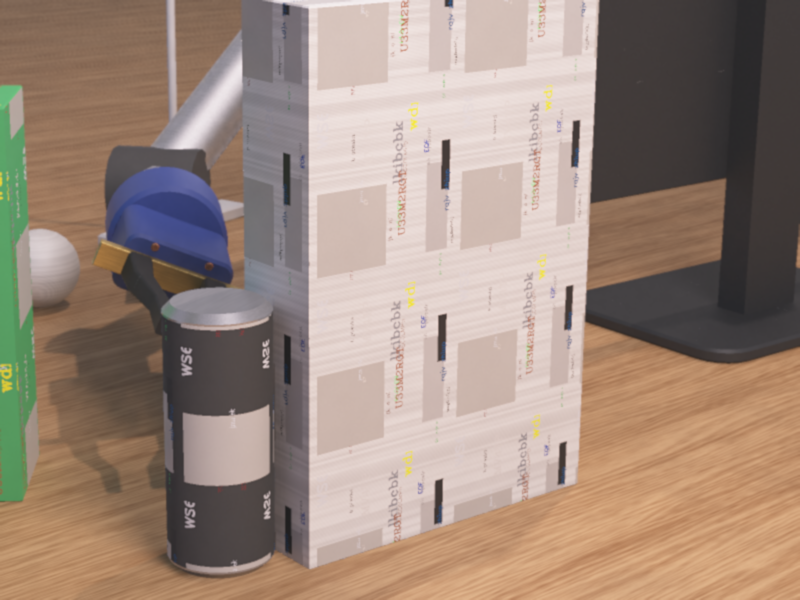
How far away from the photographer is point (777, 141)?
4.091ft

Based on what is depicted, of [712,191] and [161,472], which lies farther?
[712,191]

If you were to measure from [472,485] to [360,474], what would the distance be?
0.258 ft

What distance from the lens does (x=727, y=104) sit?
4.083 ft

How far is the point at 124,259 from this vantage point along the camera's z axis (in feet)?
3.377

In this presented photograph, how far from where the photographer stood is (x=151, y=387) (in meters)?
1.130

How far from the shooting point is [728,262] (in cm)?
127.1

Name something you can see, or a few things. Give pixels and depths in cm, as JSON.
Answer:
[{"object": "ball", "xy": [52, 267], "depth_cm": 126.8}]

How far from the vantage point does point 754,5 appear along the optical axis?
47.78 inches

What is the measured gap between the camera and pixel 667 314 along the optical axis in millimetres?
1266

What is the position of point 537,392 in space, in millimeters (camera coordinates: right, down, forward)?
(73, 49, 946)

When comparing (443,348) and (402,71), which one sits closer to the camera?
(402,71)

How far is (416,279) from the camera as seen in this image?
872mm

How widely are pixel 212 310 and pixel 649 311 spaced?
1.698ft

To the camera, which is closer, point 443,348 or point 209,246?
point 443,348

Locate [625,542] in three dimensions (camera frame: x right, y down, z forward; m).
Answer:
(0.116, 0.124, 0.909)

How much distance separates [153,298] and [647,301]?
44.3cm

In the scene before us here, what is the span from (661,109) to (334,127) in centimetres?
44.0
